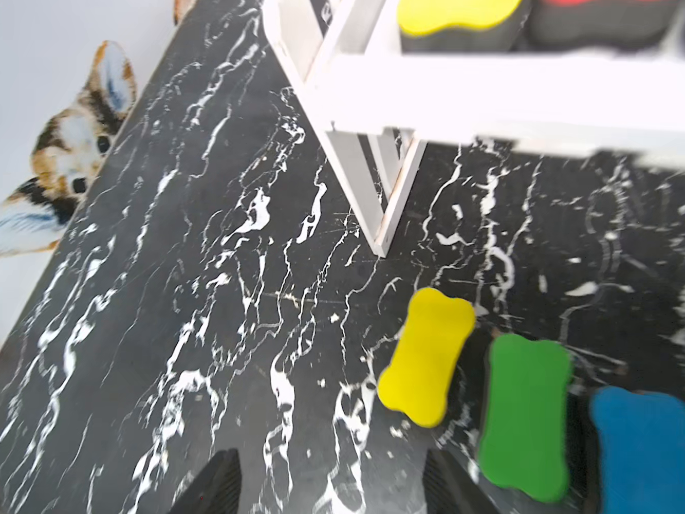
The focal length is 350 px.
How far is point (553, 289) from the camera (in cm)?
21.2
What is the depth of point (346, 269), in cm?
26.2
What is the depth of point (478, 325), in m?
0.219
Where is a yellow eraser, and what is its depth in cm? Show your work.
Location: (425, 356)
Edges: (397, 346), (455, 368)
Apparent span = sqrt((455 - 397)^2 + (368 - 346)^2) = 62 px
Physical span ≈ 3.5 cm
Distance = focal length * physical span / apparent span = 350 * 3.5 / 62 = 19.8 cm
